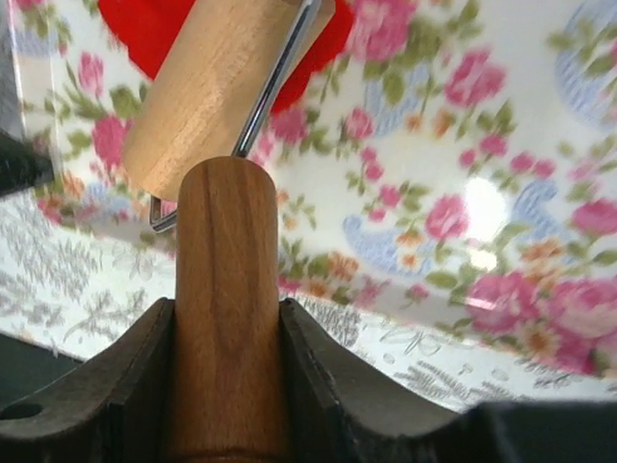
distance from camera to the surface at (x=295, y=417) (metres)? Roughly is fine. Roughly 0.11 m
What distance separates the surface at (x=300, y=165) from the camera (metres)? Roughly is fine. Roughly 0.24 m
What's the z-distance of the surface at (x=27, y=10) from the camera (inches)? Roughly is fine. Roughly 10 in
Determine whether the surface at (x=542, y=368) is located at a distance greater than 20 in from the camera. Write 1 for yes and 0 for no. 0
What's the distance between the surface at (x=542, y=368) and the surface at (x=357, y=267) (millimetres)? Roughly 87 mm
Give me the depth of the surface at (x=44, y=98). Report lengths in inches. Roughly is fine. Roughly 11 in
